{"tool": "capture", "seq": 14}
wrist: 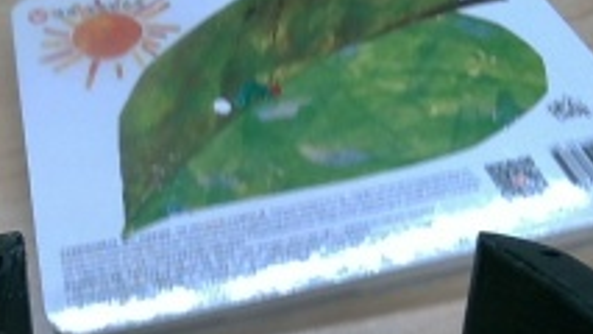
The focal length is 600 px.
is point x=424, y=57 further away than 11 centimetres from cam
yes
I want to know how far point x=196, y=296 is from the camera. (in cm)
15 centimetres from the camera.
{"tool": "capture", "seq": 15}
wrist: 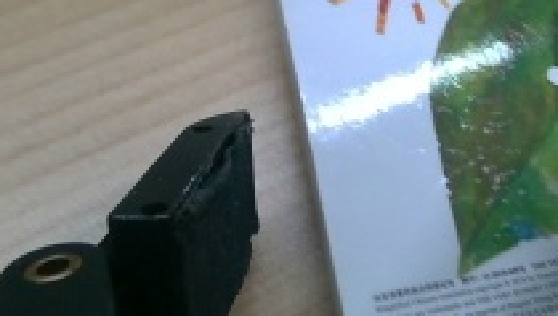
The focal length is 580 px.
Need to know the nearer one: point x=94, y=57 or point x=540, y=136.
It looks like point x=540, y=136 is nearer.
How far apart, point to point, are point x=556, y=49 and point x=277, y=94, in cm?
approx 6 centimetres
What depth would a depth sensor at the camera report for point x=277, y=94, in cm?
Around 13 centimetres.
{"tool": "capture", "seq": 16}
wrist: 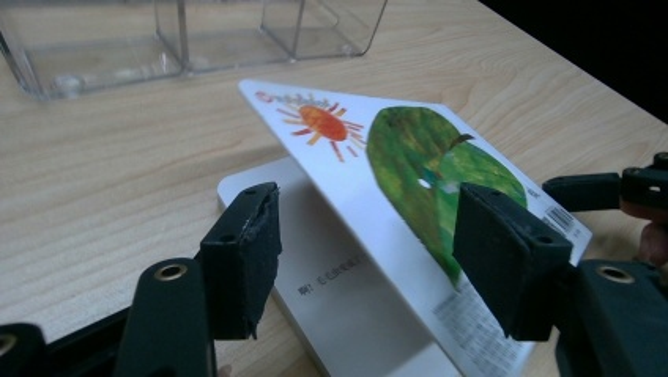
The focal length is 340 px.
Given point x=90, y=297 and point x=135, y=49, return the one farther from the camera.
Point x=135, y=49 sits farther back.
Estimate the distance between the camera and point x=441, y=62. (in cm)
About 34 centimetres from the camera.
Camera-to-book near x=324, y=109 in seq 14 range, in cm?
Depth: 19 centimetres.
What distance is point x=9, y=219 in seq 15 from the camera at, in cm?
12 centimetres or so.
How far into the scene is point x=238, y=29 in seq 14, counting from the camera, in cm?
Approximately 20 centimetres.
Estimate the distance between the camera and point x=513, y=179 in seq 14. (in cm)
I'd estimate 18 centimetres.
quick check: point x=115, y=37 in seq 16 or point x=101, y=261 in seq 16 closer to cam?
It's point x=101, y=261 in seq 16.
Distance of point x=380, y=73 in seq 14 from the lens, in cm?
Estimated at 20 centimetres.
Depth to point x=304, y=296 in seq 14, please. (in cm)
Roughly 16 centimetres.
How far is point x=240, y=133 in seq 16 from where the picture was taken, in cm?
It's 20 centimetres away.
